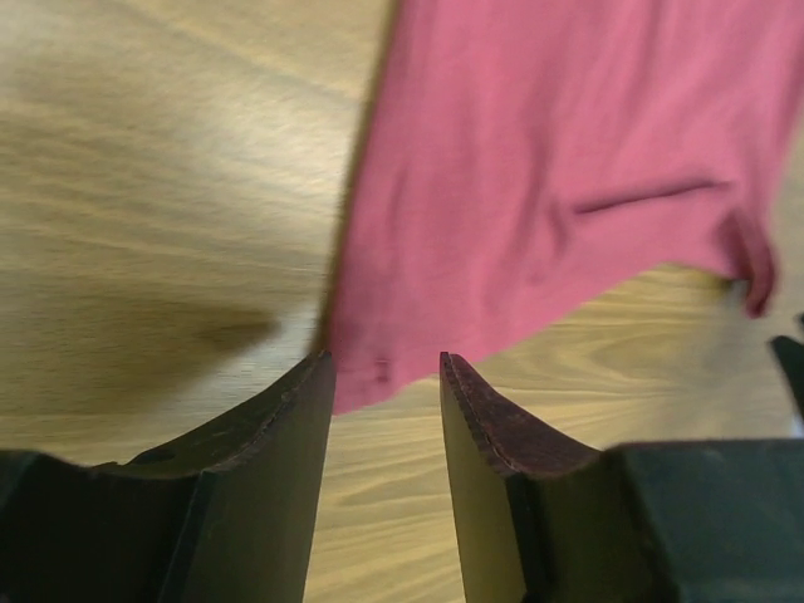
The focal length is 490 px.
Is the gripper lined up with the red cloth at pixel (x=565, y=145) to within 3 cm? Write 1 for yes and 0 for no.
0

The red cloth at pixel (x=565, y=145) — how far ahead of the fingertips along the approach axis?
The red cloth at pixel (x=565, y=145): 4.3 in.

